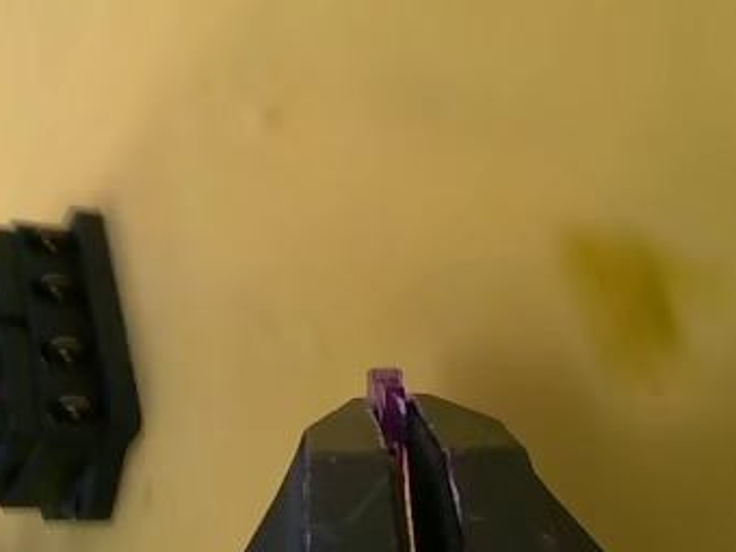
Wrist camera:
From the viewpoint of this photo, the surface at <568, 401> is 3.4 in away.
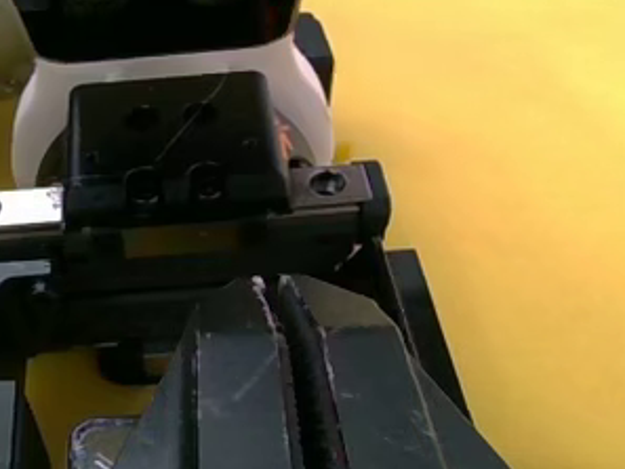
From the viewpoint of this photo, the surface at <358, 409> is 2.8 in away.
